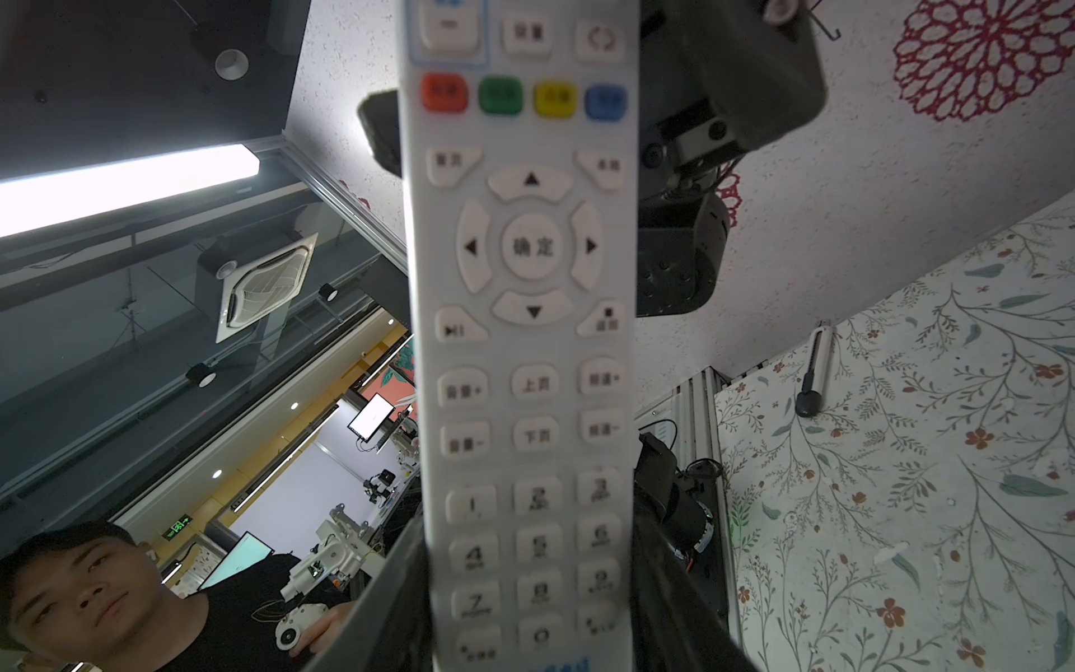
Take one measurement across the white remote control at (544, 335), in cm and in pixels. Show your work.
True size ~ 4.4 cm
Opposite edges: (415, 335), (632, 335)
Size in the image = 632 - 415 = 217 px
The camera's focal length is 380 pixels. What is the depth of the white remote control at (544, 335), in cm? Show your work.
Distance = focal length * true size / size in the image = 380 * 4.4 / 217 = 7.7 cm
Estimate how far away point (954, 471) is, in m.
0.327
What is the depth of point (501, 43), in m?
0.069
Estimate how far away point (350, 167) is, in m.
0.755
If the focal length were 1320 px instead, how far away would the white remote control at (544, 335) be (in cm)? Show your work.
Distance = focal length * true size / size in the image = 1320 * 4.4 / 217 = 26.8 cm
